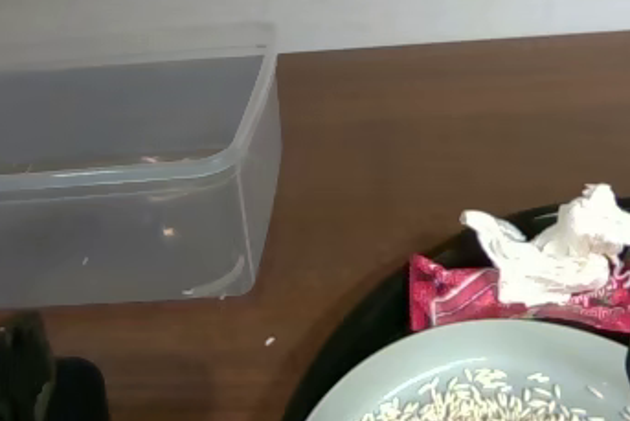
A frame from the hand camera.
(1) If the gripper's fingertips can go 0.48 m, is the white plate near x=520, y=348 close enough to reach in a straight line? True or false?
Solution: True.
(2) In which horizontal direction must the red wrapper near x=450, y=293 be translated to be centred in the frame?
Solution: Left.
